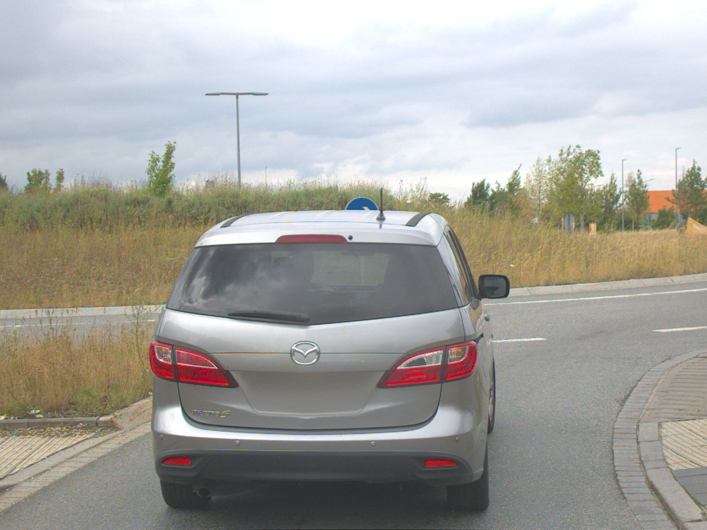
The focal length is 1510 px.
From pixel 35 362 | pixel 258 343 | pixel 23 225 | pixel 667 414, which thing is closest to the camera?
pixel 258 343

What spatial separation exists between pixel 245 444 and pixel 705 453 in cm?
386

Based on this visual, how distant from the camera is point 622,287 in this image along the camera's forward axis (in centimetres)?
2597

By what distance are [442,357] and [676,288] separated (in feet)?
64.8

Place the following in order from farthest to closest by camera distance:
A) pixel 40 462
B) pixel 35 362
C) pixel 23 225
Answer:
pixel 23 225 → pixel 35 362 → pixel 40 462

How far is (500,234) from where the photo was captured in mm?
30630

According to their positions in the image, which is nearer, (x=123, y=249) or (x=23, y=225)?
(x=123, y=249)

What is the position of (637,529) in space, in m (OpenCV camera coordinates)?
(1.45, 1.34, 7.72)

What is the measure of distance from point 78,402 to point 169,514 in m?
4.05

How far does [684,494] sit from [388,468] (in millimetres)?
2162

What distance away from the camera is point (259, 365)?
716 cm

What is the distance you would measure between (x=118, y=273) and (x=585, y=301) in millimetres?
8105

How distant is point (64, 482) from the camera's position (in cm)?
916

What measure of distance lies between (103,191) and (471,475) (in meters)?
24.6

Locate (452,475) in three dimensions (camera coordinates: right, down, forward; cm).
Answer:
(46, 98, 713)

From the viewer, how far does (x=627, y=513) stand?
818 cm

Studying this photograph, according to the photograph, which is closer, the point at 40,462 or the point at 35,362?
the point at 40,462

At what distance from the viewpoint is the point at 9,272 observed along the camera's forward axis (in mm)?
26321

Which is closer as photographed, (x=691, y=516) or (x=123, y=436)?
(x=691, y=516)

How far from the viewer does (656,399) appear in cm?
1269

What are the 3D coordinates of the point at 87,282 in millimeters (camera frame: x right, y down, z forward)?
(-4491, 295, 25537)

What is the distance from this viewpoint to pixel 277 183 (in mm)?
36127

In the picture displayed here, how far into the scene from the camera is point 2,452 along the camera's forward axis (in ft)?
33.9
